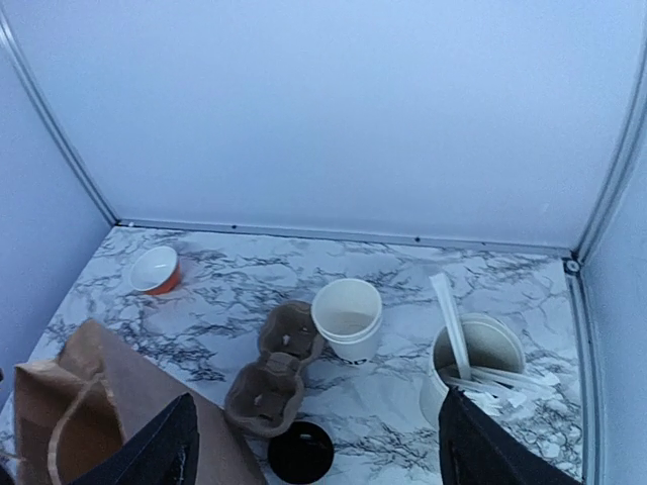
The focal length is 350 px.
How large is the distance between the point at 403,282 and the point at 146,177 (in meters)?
0.632

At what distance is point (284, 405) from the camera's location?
18.46 inches

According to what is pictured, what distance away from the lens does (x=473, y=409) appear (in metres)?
0.078

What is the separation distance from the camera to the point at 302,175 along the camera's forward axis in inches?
25.20

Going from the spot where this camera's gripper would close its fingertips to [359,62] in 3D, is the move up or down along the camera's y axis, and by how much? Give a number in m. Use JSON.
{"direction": "up", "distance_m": 0.306}

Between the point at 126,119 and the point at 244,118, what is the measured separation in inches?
11.52

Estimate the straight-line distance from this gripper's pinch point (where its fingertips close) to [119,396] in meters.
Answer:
0.188

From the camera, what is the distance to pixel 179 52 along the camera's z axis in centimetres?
50.6

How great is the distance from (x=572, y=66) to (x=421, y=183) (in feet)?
1.051

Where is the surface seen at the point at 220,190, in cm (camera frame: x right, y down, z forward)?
(-20.3, -10.6, 72.9)

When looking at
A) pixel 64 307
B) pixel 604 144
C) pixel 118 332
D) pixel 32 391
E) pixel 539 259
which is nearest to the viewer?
pixel 32 391

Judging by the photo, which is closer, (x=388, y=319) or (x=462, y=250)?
(x=388, y=319)

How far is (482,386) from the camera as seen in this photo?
0.309 metres

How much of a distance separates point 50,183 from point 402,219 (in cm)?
87.6

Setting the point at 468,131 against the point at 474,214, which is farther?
the point at 474,214

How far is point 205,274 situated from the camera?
694 millimetres

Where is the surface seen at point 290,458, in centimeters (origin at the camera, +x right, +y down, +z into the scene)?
(-3.4, 29.8, 41.1)

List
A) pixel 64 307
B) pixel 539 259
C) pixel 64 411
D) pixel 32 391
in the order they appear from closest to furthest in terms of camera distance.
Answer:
1. pixel 32 391
2. pixel 64 411
3. pixel 539 259
4. pixel 64 307

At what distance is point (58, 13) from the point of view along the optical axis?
0.470m

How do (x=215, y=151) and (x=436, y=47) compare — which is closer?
(x=436, y=47)

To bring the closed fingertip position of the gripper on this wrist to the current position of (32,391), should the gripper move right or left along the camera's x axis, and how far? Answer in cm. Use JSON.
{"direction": "left", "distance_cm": 26.6}

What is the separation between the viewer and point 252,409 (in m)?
0.470

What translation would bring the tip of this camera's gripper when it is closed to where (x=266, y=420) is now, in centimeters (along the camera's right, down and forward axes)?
(-7.0, 20.4, 35.1)

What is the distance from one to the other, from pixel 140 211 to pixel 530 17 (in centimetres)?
96.7

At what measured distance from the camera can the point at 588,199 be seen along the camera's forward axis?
1.571ft

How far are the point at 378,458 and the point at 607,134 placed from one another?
58.3 centimetres

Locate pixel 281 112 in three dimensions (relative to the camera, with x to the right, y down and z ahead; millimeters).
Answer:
(-56, -211, 552)
